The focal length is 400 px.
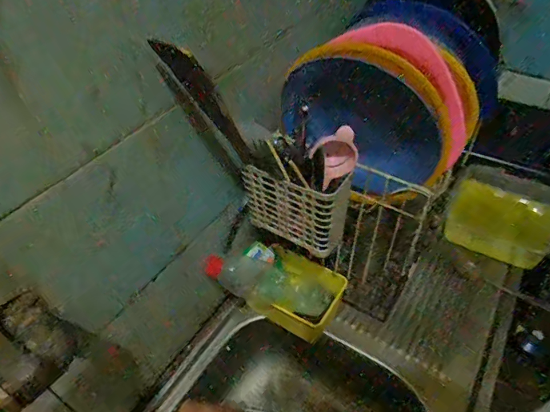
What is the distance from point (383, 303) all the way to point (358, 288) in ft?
0.157

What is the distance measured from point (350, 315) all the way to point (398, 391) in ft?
0.457

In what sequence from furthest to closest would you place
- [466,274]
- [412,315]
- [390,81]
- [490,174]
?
[412,315] → [466,274] → [490,174] → [390,81]

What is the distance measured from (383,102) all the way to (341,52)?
0.240 ft

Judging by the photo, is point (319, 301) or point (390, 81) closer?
point (390, 81)

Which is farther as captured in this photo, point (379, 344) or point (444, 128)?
point (379, 344)

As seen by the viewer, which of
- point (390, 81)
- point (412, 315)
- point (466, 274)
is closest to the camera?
point (390, 81)

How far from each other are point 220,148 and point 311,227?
162mm

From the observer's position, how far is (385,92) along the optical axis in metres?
0.444

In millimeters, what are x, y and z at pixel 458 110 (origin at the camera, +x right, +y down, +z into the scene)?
(224, -117, 490)

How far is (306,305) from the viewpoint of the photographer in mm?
715

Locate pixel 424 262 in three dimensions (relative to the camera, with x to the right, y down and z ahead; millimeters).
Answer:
(226, 85, 608)

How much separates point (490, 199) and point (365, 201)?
0.528ft

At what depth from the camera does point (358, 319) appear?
698 millimetres

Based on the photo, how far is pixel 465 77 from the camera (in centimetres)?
46.1

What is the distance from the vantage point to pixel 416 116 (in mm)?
443

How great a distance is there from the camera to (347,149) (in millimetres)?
495

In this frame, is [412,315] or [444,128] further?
[412,315]

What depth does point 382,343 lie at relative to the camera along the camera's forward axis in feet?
2.231

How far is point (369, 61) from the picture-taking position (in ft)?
1.390

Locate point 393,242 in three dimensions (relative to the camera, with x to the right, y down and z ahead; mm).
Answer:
(180, 55, 610)

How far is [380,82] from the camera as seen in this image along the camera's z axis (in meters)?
0.438

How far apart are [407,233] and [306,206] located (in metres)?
0.176
